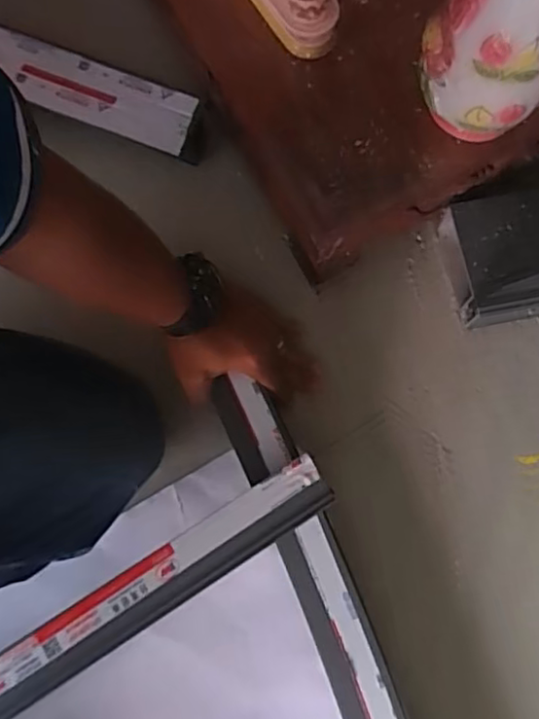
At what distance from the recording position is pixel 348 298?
2.239 feet

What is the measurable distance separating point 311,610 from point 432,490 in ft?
0.550

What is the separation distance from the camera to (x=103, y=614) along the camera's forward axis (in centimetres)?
52.2

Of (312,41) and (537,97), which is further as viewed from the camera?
(312,41)

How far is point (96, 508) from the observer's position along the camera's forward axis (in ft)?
1.743

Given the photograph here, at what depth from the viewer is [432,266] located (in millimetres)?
678

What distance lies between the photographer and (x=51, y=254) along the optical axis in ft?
1.174

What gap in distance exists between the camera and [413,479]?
63.7 cm

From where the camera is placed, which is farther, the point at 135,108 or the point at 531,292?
the point at 135,108

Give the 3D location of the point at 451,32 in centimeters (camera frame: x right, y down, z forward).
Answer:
(14.7, -26.2, 47.7)

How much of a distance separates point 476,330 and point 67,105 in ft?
1.660

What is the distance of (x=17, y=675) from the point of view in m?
0.519

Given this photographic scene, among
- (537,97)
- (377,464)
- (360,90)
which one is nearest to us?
(537,97)

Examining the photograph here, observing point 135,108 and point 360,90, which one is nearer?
point 360,90

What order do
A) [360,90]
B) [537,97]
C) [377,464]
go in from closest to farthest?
[537,97] < [360,90] < [377,464]

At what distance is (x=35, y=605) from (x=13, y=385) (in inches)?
10.33

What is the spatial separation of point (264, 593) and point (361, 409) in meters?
0.203

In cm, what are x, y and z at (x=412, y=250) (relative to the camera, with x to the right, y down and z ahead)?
(16.0, -12.2, 68.0)

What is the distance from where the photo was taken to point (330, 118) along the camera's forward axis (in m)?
0.572

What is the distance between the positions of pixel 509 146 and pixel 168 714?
636mm

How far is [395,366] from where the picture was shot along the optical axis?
0.662 metres

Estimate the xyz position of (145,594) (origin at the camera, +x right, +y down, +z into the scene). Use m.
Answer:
(-0.098, 0.189, 0.526)

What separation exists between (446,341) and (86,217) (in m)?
0.424
